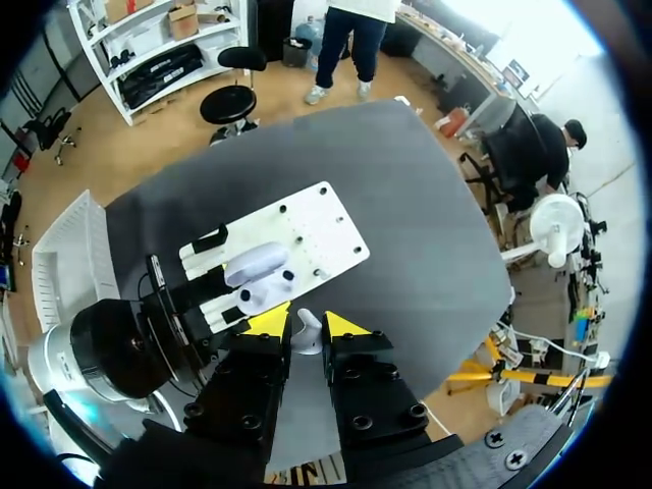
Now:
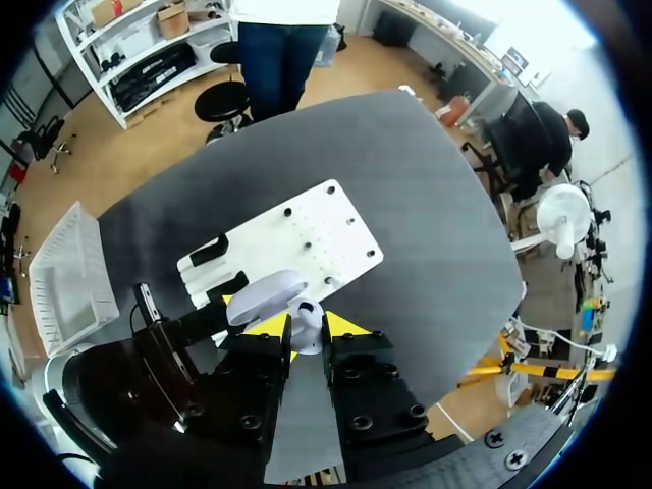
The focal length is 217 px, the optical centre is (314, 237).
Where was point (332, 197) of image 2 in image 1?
[324, 197]
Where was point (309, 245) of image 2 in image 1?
[300, 239]
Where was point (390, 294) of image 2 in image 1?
[375, 289]
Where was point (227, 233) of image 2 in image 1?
[227, 225]
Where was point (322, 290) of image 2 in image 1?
[311, 281]
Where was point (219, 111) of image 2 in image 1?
[224, 114]
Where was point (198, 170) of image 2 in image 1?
[203, 168]
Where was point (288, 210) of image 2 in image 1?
[283, 207]
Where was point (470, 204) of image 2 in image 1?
[457, 209]
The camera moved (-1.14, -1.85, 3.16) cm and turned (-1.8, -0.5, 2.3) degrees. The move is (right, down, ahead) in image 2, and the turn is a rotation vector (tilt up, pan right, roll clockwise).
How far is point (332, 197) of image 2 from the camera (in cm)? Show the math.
Same point in image 1: (324, 197)
Lens distortion: small
Corrected for the turn = (324, 197) rotated by (1.8, 0.5, -2.3) degrees = (324, 189)
Parallax in x = 324 - 332 = -8 px, too small to triangulate
Estimated depth ≈ 35.0 cm
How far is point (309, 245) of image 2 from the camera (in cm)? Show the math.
Same point in image 1: (300, 239)
Lens distortion: small
Corrected for the turn = (300, 239) rotated by (1.8, 0.5, -2.3) degrees = (302, 233)
Parallax in y = 233 - 245 = -12 px
Pixels from centre = 233 - 237 = -4 px
Depth = (focal length · move down - pixels from centre · move ahead) / parallax = (217 · (-1.85) - (-4) · 3.16) / (-12) = (-401.45 - (-12.64)) / (-12) = -388.81 / (-12) = 32.4 cm
